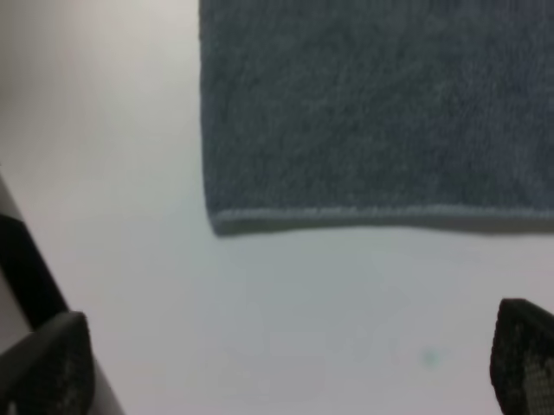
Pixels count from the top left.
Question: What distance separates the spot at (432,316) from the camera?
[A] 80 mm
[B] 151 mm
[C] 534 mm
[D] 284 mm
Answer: D

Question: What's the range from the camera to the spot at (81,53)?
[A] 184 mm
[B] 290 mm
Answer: B

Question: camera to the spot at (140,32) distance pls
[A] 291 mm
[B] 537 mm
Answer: A

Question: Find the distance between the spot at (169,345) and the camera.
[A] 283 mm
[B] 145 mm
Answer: A

